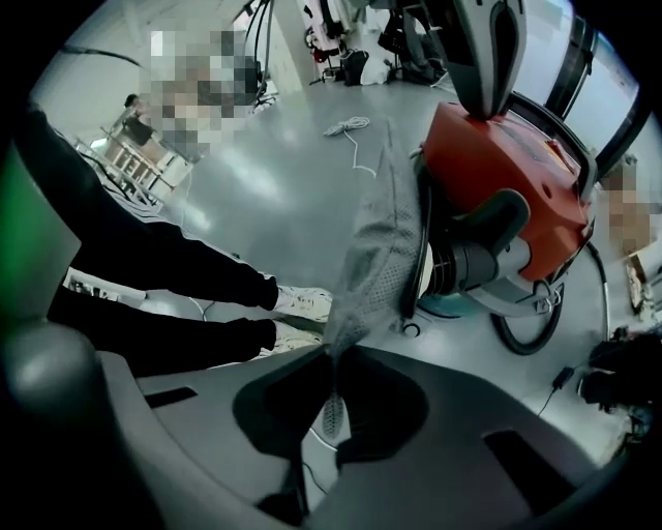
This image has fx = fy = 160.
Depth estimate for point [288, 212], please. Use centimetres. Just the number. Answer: 64.9
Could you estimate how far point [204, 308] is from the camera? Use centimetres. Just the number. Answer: 51.9
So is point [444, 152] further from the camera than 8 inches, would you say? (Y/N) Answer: N
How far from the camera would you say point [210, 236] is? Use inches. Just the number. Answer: 27.7
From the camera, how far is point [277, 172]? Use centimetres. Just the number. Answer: 75.8
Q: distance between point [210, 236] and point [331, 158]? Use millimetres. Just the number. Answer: 764
